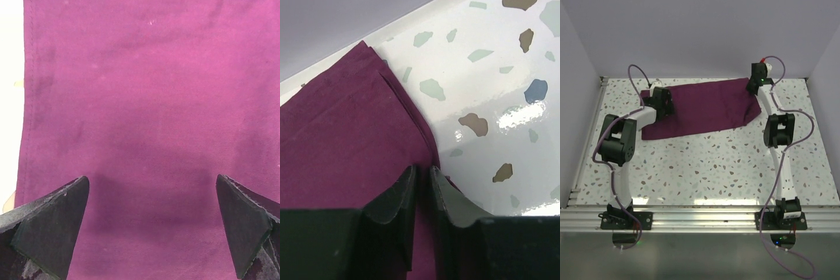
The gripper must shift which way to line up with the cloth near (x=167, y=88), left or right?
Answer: right
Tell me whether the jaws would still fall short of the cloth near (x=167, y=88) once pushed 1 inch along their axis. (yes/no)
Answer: Yes.
